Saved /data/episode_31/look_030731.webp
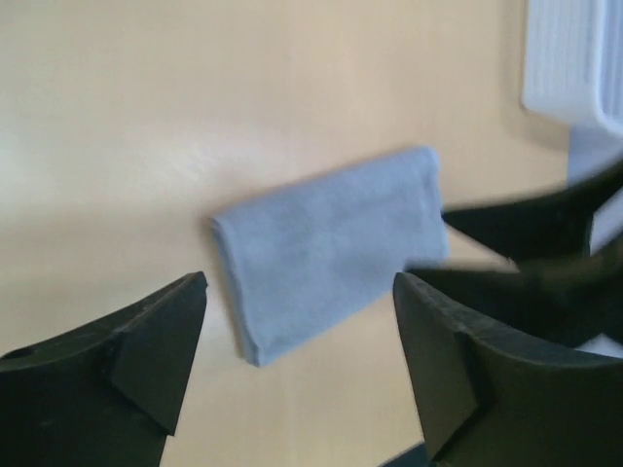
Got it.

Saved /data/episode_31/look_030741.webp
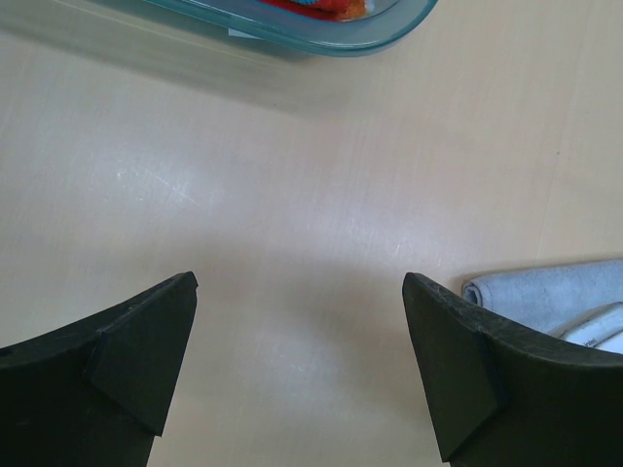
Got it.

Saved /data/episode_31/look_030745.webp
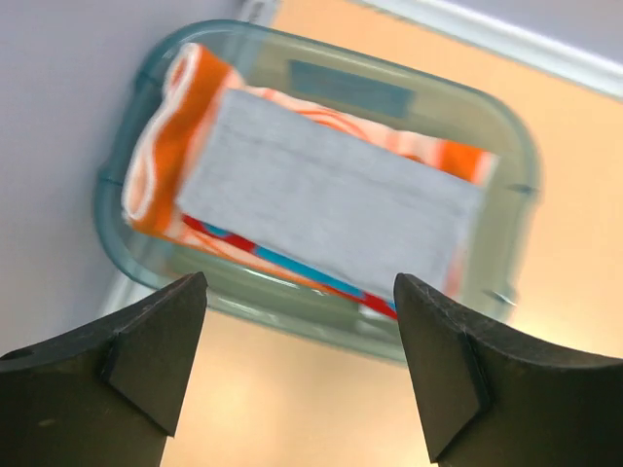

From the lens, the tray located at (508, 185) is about 35.7 cm away.
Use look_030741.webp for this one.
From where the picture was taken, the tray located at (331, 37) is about 19.7 cm away.
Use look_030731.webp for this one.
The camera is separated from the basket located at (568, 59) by 47.4 cm.
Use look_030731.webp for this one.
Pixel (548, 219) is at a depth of 25.1 cm.
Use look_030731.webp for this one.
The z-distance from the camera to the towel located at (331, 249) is 34.4 cm.
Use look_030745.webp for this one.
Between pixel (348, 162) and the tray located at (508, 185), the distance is 15.2 cm.
